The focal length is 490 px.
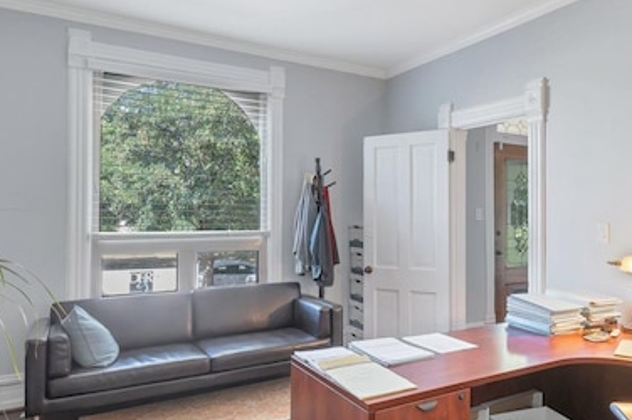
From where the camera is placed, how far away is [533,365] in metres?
1.80

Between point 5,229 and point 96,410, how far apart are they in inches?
52.4

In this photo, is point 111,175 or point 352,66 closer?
point 111,175

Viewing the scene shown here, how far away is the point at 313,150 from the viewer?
448cm

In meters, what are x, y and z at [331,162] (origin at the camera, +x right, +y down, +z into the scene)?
(0.18, -0.44, 4.56)

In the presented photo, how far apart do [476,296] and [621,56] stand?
121 inches

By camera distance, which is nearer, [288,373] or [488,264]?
[288,373]

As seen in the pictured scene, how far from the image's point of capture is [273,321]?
156 inches

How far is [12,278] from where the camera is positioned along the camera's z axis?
3.56 m

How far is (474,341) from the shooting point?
2160 millimetres

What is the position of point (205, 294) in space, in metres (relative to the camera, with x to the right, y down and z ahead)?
(-0.80, 0.64, 3.85)

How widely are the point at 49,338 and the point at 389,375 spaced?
2.17 metres

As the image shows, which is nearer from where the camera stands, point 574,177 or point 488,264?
point 574,177

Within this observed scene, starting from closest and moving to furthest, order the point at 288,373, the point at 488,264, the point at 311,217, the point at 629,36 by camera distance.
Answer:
the point at 629,36
the point at 288,373
the point at 311,217
the point at 488,264

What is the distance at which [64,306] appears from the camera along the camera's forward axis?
3471 millimetres

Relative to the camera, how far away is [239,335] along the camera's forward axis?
3.79m

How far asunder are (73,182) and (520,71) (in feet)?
10.5

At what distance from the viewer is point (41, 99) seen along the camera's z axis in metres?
3.68

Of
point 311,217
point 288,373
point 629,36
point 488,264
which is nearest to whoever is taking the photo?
point 629,36

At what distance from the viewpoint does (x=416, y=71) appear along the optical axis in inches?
172

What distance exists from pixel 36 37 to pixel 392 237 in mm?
2907

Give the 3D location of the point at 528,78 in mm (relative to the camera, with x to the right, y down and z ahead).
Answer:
(1448, -897, 3131)

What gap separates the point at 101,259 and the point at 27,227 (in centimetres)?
49
